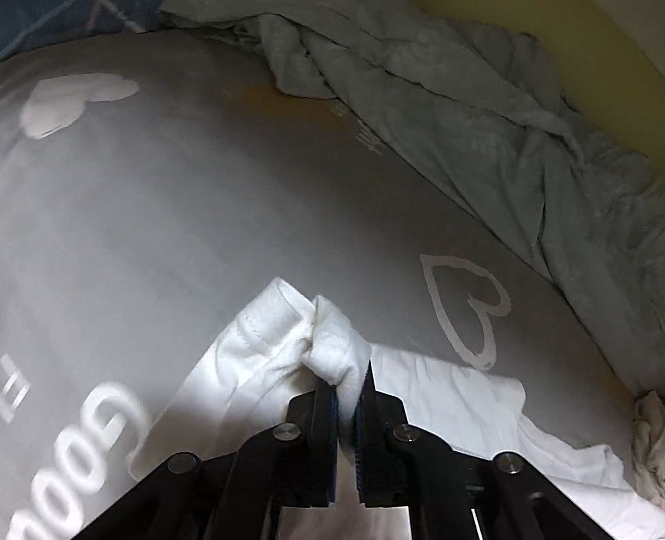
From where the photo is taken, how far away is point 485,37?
0.566 m

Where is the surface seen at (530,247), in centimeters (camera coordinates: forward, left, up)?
(39.2, -26.2, 3.1)

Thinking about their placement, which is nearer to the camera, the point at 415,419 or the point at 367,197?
the point at 415,419

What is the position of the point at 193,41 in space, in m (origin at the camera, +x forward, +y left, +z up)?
(0.364, 0.195, 0.320)

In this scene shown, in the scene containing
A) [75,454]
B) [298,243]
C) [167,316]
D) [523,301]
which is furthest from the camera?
[523,301]

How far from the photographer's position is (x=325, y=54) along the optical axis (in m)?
0.396

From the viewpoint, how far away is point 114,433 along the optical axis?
0.341ft

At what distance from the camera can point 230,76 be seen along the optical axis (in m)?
0.336

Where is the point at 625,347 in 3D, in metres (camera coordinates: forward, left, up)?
(0.343, -0.425, -0.108)

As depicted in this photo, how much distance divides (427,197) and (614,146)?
2.060 feet

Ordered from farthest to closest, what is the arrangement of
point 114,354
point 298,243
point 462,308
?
point 462,308 → point 298,243 → point 114,354

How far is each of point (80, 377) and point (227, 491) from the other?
0.104 m

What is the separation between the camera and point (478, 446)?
0.566 ft

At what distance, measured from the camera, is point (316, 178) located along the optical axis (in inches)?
11.11

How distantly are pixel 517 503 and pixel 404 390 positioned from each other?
0.136 meters

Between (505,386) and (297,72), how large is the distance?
0.411 metres

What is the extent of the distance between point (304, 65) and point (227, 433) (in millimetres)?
425

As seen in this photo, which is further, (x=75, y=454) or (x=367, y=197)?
(x=367, y=197)

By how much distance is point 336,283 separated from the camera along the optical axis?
0.715 ft

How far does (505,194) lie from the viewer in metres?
0.392

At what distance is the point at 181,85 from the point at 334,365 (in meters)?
0.322

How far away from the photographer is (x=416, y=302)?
24.9cm

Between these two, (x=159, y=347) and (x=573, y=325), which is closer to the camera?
(x=159, y=347)
